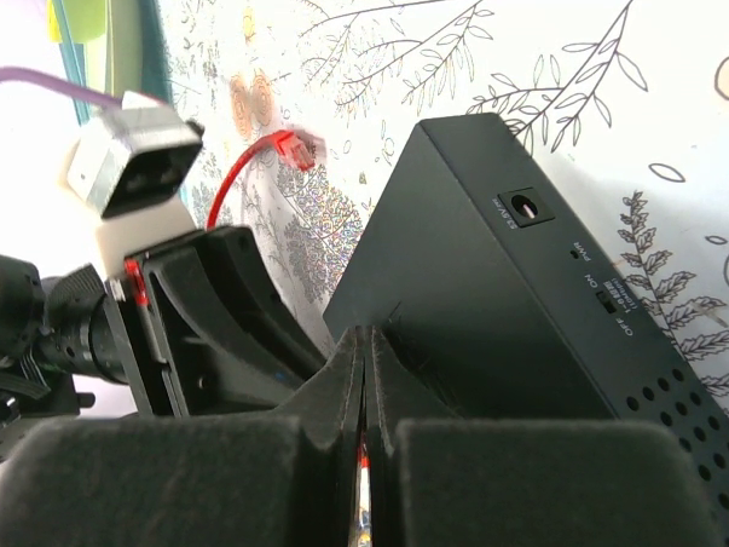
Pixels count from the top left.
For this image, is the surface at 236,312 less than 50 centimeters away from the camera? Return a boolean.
True

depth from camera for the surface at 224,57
29.4 centimeters

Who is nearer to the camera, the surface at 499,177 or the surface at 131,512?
The surface at 131,512

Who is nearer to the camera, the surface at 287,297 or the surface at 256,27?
The surface at 256,27

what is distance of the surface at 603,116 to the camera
9.6 centimeters

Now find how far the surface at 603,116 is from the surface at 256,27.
19.8 centimeters

